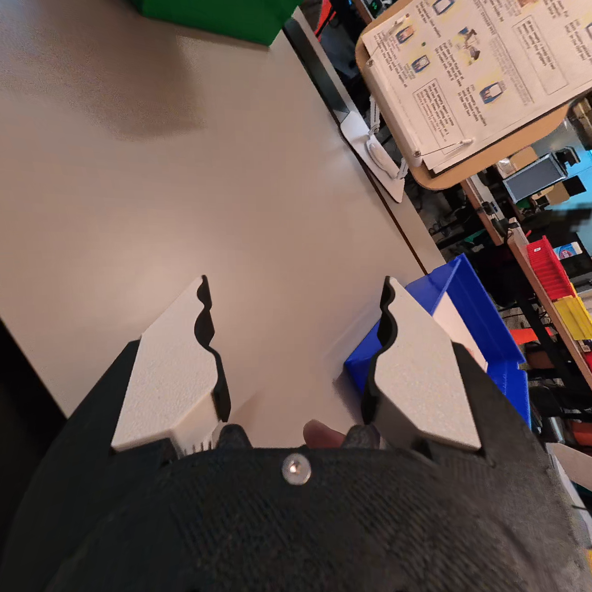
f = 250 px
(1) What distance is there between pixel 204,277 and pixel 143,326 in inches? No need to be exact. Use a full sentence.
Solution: The vector from pixel 204,277 to pixel 143,326 has a length of 3 inches.
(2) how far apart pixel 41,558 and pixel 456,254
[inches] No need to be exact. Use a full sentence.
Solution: The distance from pixel 41,558 to pixel 456,254 is 153 inches.
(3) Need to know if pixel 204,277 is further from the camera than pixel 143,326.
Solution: no
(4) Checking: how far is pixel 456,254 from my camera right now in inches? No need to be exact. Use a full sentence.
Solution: In this image, the depth of pixel 456,254 is roughly 127 inches.
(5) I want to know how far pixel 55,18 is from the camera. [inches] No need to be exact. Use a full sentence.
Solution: Pixel 55,18 is at a depth of 9 inches.
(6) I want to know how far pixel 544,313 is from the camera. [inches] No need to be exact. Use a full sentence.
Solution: By my estimate, pixel 544,313 is 62 inches from the camera.
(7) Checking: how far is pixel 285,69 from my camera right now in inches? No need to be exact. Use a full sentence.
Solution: Pixel 285,69 appears at a camera distance of 18 inches.
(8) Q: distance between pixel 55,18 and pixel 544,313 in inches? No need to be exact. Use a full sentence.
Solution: The distance separating pixel 55,18 and pixel 544,313 is roughly 89 inches.
